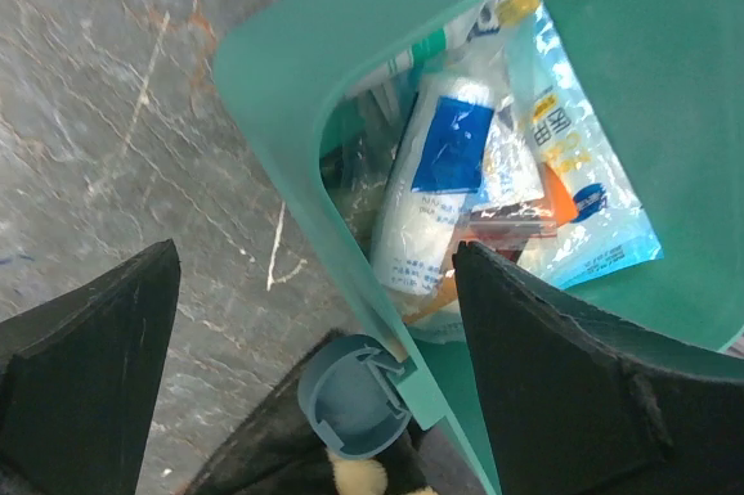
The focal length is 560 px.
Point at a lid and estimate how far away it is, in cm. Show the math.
Position in the image: (357, 412)
Edge pixels: (314, 430), (398, 362)
Size in the image = √((398 - 314)² + (430 - 362)²) = 108 px
True size ≈ 3.6 cm
Distance from the camera = focal length × true size / size in the image = 560 × 3.6 / 108 = 18.7 cm
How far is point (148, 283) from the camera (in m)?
0.122
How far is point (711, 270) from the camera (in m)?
0.261
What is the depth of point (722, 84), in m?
0.203
